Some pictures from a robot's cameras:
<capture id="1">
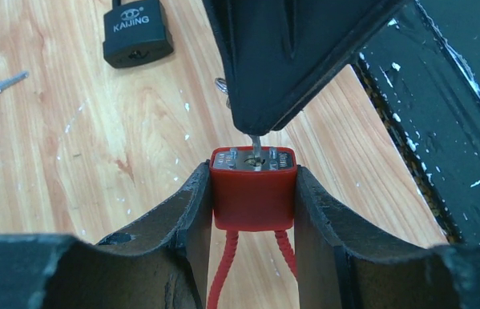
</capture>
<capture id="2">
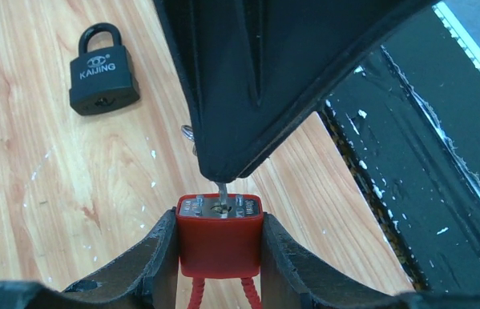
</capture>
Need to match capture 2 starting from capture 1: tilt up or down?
up

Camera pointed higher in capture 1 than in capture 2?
no

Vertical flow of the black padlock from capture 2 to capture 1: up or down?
up

